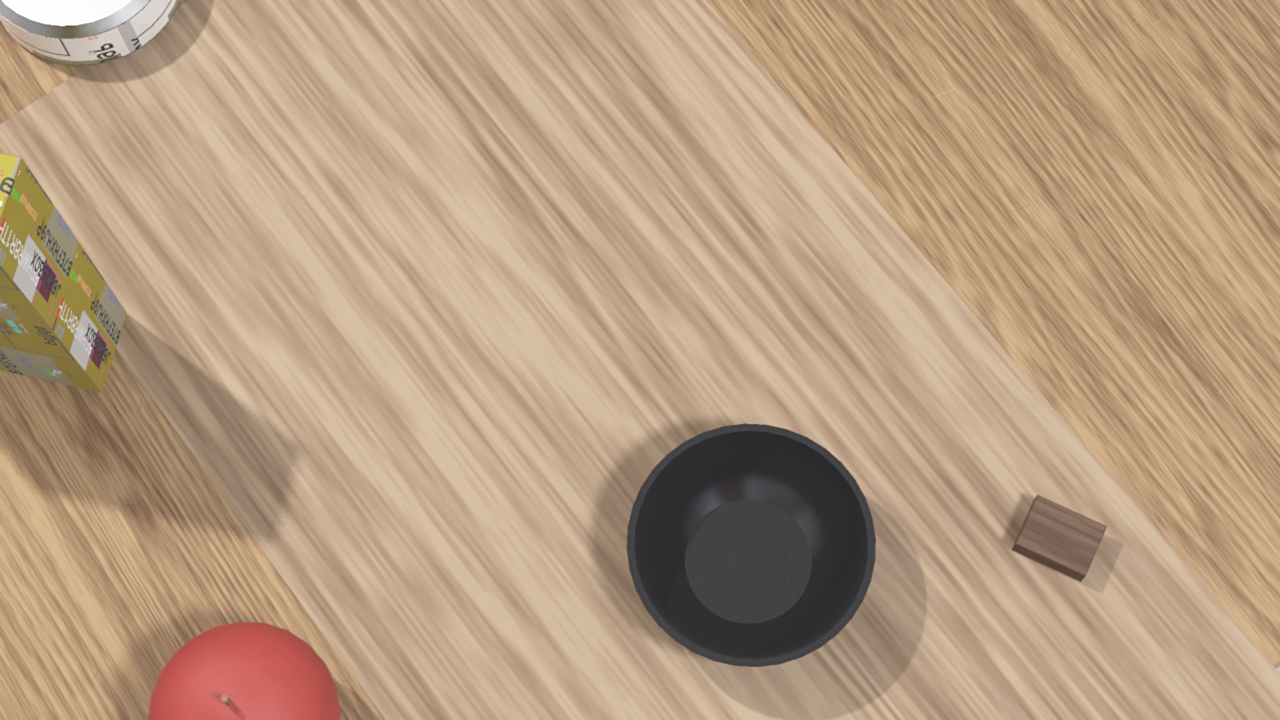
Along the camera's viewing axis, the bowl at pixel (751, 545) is 36.4 inches out.
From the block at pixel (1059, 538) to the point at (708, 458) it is 5.7 inches.
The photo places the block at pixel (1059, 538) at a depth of 36.1 inches.
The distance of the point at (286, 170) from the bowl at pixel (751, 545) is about 10.2 inches.
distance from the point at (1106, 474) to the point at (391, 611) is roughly 11.7 inches
